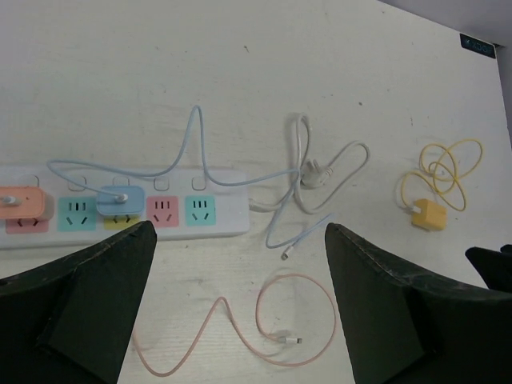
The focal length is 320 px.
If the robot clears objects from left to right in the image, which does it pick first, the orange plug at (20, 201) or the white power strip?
The orange plug
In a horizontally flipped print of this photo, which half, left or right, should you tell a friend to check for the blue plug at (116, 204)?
Right
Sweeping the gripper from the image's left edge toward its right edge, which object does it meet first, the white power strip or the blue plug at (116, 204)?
The blue plug
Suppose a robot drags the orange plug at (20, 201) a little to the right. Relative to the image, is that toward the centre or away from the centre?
Toward the centre
